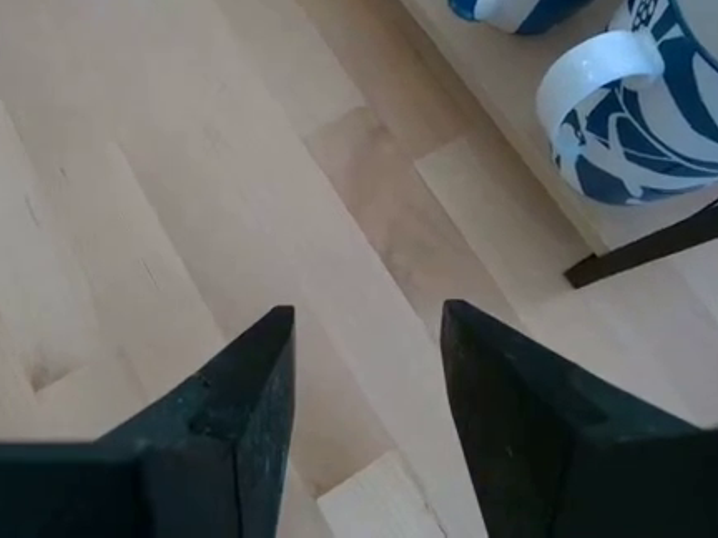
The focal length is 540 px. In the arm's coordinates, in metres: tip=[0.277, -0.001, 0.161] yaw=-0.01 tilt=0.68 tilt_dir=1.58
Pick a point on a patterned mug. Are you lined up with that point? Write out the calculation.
Patterned mug: at (717, 75)
Going straight down, the gripper lands at: (342, 384)
Error right in the picture ≈ 0.110 m
Error up in the picture ≈ 0.083 m
Picture right, in the arm's axes = (cos(yaw), sin(yaw)) = (cos(-0.01), sin(-0.01)) = (1.000, -0.010)
Picture up, in the arm's axes = (-sin(yaw), cos(yaw)) = (0.010, 1.000)
Move = error right * picture right + error up * picture up = 0.110 * (1.000, -0.010) + 0.083 * (0.010, 1.000) = (0.111, 0.082) m
Goal = tip + move = (0.277, -0.001) + (0.111, 0.082) = (0.388, 0.081) m
Length of the move = sqrt(0.111^2 + 0.082^2) = 0.138 m
Lined up (within 0.02 m)? 0.138 >= 0.02, so no
